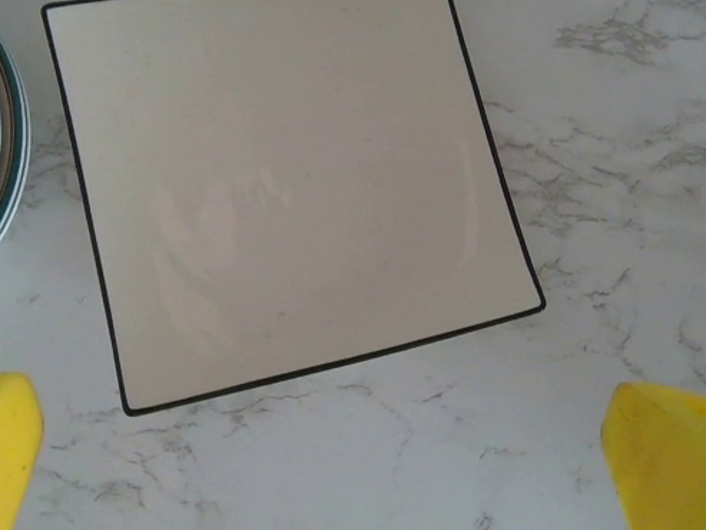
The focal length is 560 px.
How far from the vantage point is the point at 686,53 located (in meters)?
0.33

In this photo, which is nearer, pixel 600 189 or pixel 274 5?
pixel 274 5

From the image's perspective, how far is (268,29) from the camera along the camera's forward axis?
0.30m

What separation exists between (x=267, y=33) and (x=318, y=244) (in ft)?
0.40

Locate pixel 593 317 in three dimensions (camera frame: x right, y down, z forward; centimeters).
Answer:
(13.2, 2.8, 31.8)

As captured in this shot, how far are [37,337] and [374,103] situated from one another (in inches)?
8.64

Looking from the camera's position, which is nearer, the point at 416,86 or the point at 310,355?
the point at 310,355

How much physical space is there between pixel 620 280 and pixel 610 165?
6.5 cm

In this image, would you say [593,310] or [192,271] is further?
[593,310]

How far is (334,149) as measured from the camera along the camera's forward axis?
1.005 feet

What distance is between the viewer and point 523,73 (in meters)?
0.32

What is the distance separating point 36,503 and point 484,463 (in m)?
0.23

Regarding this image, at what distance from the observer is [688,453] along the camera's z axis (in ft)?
0.26

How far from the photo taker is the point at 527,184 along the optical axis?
0.32m

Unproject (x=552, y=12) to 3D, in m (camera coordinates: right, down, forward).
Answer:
(0.116, -0.148, 0.326)

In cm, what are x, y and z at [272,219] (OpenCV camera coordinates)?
(-4.3, -2.4, 29.9)

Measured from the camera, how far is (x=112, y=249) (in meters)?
0.28

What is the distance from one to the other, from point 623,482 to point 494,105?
0.850 feet

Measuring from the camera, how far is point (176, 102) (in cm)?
29.2

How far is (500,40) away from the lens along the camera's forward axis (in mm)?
322

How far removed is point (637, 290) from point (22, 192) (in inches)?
13.04
